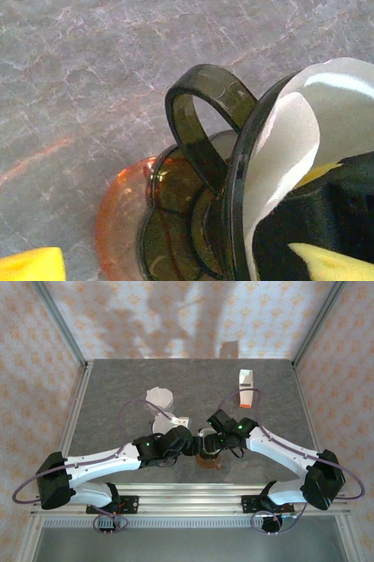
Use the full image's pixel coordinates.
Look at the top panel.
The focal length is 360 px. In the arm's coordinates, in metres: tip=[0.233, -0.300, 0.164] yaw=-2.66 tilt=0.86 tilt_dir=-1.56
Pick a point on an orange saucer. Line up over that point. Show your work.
Orange saucer: at (113, 250)
Going straight down, the gripper lands at: (62, 249)
Error right in the image ≈ 0.031 m
Error up in the image ≈ -0.001 m
Image right, in the arm's axes = (cos(yaw), sin(yaw)) = (cos(-2.66), sin(-2.66)) = (-0.886, -0.463)
Image up, in the arm's axes = (-sin(yaw), cos(yaw)) = (0.463, -0.886)
Move = error right * image right + error up * image up = 0.031 * (-0.886, -0.463) + (-0.001) * (0.463, -0.886) = (-0.028, -0.013) m
New position = tip + move = (0.233, -0.300) + (-0.028, -0.013) = (0.205, -0.313) m
Length of the move = sqrt((-0.028)^2 + (-0.013)^2) = 0.031 m
Lined up already (within 0.02 m)? 0.031 >= 0.02, so no
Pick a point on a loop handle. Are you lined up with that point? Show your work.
Loop handle: at (213, 94)
Going straight down, the gripper lands at: (62, 249)
Error right in the image ≈ 0.015 m
Error up in the image ≈ 0.051 m
Image right, in the arm's axes = (cos(yaw), sin(yaw)) = (cos(-2.66), sin(-2.66)) = (-0.886, -0.463)
Image up, in the arm's axes = (-sin(yaw), cos(yaw)) = (0.463, -0.886)
Move = error right * image right + error up * image up = 0.015 * (-0.886, -0.463) + 0.051 * (0.463, -0.886) = (0.010, -0.052) m
New position = tip + move = (0.233, -0.300) + (0.010, -0.052) = (0.243, -0.352) m
Length of the move = sqrt(0.010^2 + (-0.052)^2) = 0.053 m
Lined up (within 0.02 m)? 0.053 >= 0.02, so no
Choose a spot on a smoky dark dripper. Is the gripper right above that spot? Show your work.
Smoky dark dripper: at (195, 226)
Going straight down, the gripper lands at: (62, 249)
Error right in the image ≈ 0.044 m
Error up in the image ≈ 0.012 m
Image right, in the arm's axes = (cos(yaw), sin(yaw)) = (cos(-2.66), sin(-2.66)) = (-0.886, -0.463)
Image up, in the arm's axes = (-sin(yaw), cos(yaw)) = (0.463, -0.886)
Move = error right * image right + error up * image up = 0.044 * (-0.886, -0.463) + 0.012 * (0.463, -0.886) = (-0.033, -0.031) m
New position = tip + move = (0.233, -0.300) + (-0.033, -0.031) = (0.200, -0.331) m
Length of the move = sqrt((-0.033)^2 + (-0.031)^2) = 0.045 m
Lined up (within 0.02 m)? 0.045 >= 0.02, so no
